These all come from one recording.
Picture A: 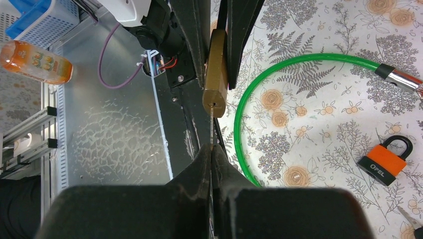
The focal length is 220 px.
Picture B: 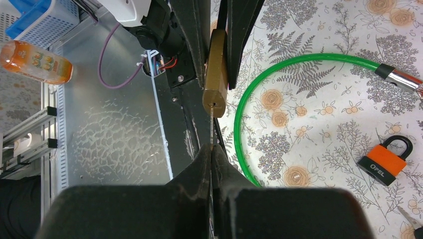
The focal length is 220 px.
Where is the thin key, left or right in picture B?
Right
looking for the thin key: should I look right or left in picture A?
Right
